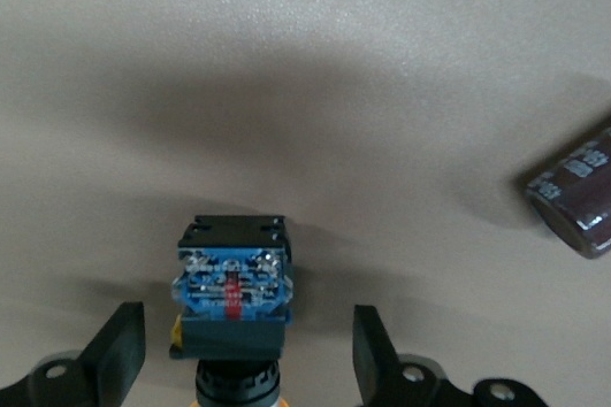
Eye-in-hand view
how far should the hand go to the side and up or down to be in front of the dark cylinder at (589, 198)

right: 103 mm / up: 52 mm

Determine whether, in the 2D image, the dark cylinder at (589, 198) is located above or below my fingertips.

above

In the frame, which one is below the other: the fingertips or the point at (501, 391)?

the point at (501, 391)

